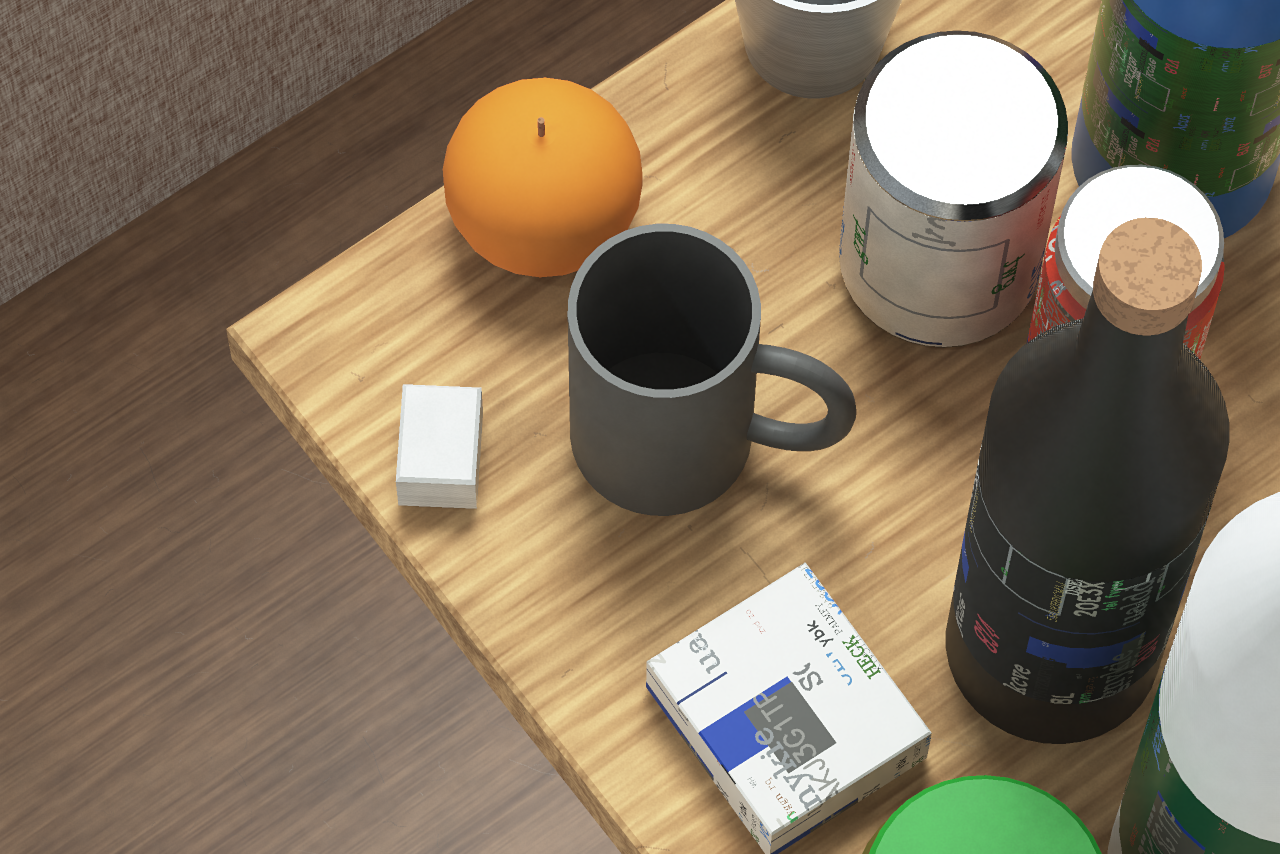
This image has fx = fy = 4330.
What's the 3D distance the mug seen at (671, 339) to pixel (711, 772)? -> around 0.16m
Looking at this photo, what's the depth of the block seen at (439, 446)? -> around 1.53m
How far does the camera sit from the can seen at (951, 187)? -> around 1.48m
